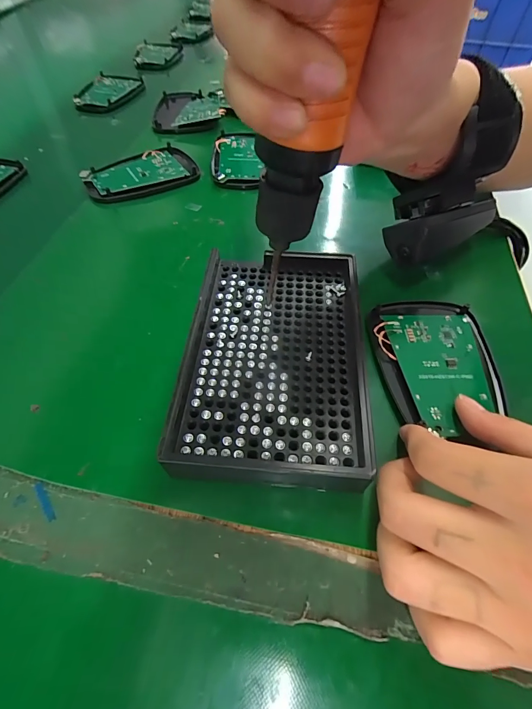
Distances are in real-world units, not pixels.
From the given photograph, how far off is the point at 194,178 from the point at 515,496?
318 millimetres

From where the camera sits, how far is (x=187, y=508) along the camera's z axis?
154mm

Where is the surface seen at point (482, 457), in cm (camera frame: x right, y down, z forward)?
(7.5, 3.6, 11.9)

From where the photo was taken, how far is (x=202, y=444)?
15.5cm

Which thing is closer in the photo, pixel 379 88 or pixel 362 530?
pixel 379 88

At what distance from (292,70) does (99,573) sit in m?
0.189

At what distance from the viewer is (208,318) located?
197 mm

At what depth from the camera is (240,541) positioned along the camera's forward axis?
0.145 meters

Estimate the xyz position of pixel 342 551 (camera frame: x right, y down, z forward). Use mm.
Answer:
(32, 83, 144)

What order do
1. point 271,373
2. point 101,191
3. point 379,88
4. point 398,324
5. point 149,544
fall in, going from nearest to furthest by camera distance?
point 379,88 < point 149,544 < point 271,373 < point 398,324 < point 101,191

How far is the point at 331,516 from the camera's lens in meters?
0.148

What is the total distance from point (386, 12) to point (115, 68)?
2.854 feet

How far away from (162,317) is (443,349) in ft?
0.587

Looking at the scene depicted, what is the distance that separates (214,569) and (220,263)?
0.555 ft

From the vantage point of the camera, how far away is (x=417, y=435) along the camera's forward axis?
147 millimetres

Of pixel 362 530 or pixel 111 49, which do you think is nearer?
pixel 362 530

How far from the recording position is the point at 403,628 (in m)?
0.127

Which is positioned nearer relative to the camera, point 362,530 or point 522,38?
point 362,530

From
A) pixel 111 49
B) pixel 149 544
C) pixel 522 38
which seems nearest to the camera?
pixel 149 544

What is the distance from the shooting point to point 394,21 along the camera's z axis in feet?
0.324

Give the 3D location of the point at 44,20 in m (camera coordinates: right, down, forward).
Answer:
(-0.415, -0.627, 0.645)

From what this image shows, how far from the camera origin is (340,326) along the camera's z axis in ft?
0.637

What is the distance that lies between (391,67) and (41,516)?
21.8 cm
